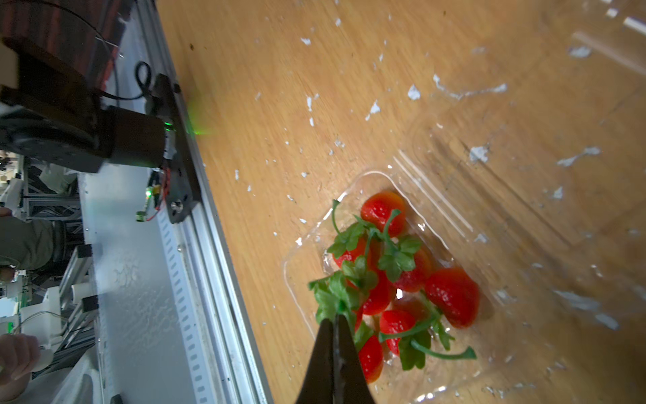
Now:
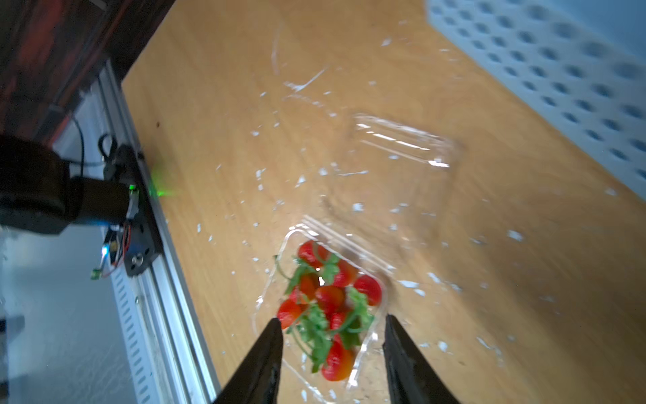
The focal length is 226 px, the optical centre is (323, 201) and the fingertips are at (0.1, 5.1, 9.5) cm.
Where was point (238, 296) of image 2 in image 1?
[280, 263]
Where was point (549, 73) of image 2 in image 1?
out of view
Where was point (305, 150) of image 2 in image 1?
[383, 58]
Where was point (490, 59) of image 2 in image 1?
out of view
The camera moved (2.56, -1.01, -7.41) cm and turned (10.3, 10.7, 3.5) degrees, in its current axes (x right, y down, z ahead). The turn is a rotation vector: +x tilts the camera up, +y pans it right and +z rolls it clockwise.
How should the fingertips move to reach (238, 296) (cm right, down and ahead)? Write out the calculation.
Match in image 1: (280, 263)
Lens distortion: small, but non-square pixels can throw off triangulation
Estimated depth ≈ 25.4 cm
Right of the camera ≈ -9.6 cm
Down from the camera ≈ 10.0 cm
Offset = (right, down, depth) - fingertips = (-9.6, 10.0, 25.4) - (0.1, 5.1, 9.5) = (-9.7, 4.9, 15.9) cm
Between the fingers? no
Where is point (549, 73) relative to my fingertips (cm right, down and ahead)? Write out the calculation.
Match in image 1: out of view, so can't triangulate
Estimated depth ≈ 12.3 cm
Right of the camera ≈ 12.3 cm
Down from the camera ≈ -6.5 cm
Offset = (right, down, depth) - fingertips = (12.3, -6.5, 12.3) - (0.1, 5.1, 9.5) = (12.2, -11.6, 2.8) cm
Between the fingers? no
